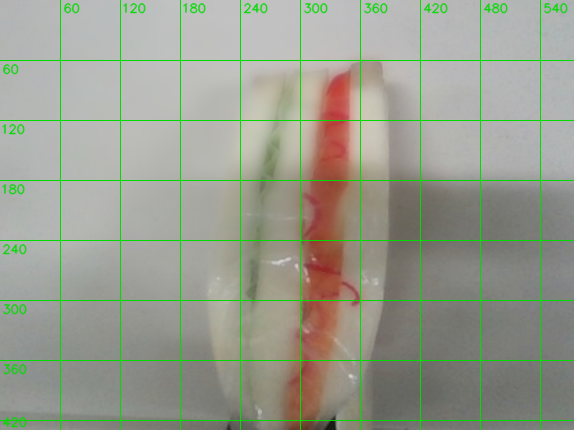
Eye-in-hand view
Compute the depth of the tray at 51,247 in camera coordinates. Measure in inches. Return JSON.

{"answer_in": 9.6}

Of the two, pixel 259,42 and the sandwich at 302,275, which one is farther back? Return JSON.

{"answer": "pixel 259,42"}

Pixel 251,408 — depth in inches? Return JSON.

{"answer_in": 5.3}

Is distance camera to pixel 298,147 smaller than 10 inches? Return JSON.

{"answer": true}

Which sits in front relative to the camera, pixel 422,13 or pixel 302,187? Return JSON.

{"answer": "pixel 302,187"}

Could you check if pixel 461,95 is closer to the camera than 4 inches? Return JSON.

{"answer": false}

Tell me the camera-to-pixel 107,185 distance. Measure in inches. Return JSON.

{"answer_in": 9.2}

